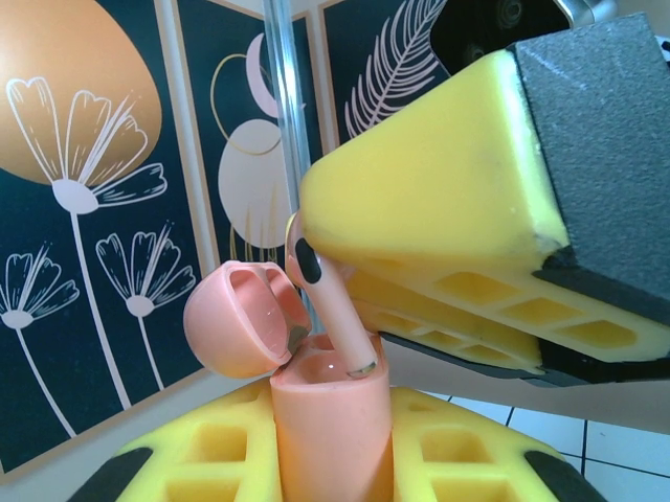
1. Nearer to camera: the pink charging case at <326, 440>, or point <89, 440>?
The pink charging case at <326, 440>
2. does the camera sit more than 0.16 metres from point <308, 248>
No
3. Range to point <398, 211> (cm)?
6.2 centimetres
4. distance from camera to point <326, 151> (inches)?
33.2 inches
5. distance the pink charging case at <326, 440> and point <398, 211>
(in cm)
3.7 centimetres
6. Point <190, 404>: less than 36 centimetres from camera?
No
